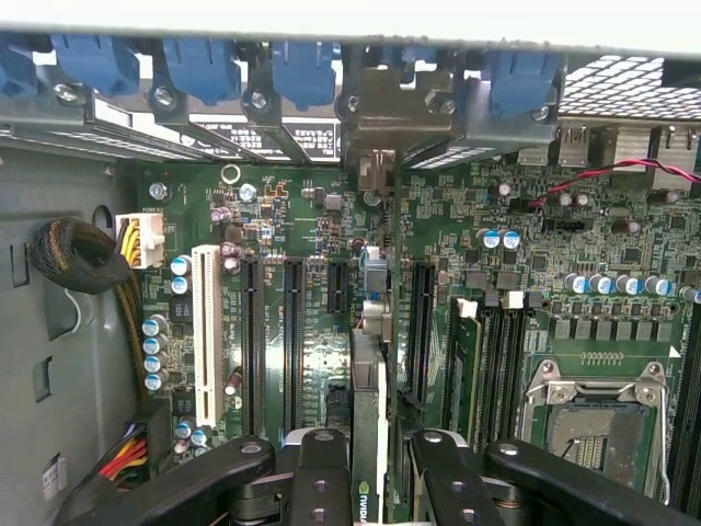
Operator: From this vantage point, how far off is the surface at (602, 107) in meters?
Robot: The distance from the camera to the surface at (602, 107) is 0.153 metres.
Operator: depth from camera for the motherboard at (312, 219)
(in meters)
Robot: The distance from the camera to the motherboard at (312, 219) is 0.205 metres.
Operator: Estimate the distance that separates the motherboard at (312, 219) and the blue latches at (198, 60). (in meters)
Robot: The distance separating the motherboard at (312, 219) and the blue latches at (198, 60) is roughly 0.128 metres.
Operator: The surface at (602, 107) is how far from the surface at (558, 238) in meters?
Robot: The direct distance between the surface at (558, 238) and the surface at (602, 107) works out to 0.071 metres.
